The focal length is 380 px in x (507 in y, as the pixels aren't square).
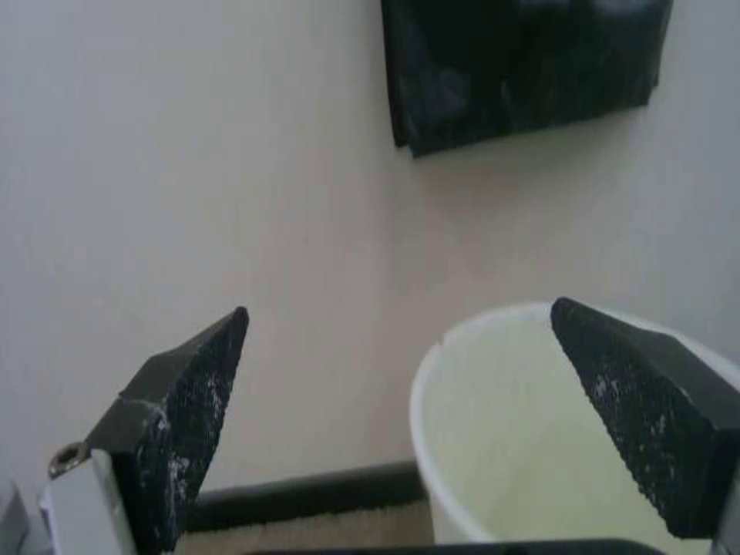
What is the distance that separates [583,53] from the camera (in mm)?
335

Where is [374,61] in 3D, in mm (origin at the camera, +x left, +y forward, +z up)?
(-5, 357, 157)

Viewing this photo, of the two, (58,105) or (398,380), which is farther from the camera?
(398,380)

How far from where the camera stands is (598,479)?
333 mm

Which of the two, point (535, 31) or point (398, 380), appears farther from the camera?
point (398, 380)

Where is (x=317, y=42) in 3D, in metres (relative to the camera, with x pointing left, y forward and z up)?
(0.048, 0.347, 0.166)

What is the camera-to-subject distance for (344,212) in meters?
0.403

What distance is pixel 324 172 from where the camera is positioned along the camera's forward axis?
0.387 m

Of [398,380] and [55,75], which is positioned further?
[398,380]

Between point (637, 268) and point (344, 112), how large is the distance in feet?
1.223

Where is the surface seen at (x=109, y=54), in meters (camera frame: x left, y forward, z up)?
(0.236, 0.337, 0.154)

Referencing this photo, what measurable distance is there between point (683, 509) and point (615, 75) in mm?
358

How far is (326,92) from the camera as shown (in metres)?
0.361

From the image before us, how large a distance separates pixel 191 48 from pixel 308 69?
0.106m

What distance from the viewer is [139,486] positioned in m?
0.073

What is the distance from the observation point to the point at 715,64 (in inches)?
14.67

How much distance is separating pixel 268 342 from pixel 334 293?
0.299ft

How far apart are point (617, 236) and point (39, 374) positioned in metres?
0.682

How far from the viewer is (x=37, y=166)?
364 mm

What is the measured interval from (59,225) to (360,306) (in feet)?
1.050

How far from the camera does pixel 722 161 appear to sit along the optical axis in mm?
407
